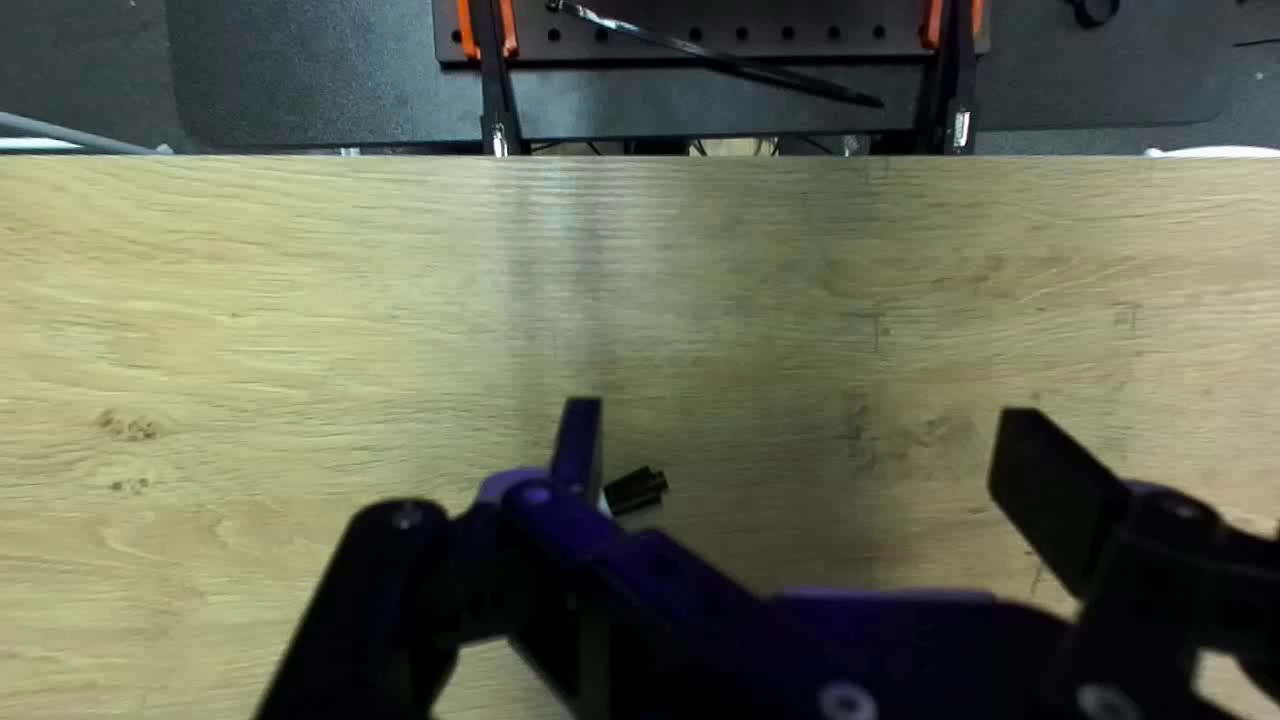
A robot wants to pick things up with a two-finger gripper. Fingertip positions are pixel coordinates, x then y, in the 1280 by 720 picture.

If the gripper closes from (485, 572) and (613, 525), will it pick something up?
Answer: No

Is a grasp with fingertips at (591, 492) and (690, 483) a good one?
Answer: Yes

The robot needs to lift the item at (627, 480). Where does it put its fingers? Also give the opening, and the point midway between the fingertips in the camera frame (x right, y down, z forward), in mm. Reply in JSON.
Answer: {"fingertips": [[592, 491], [688, 478]], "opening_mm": 48, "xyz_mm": [-2, 60, 360]}

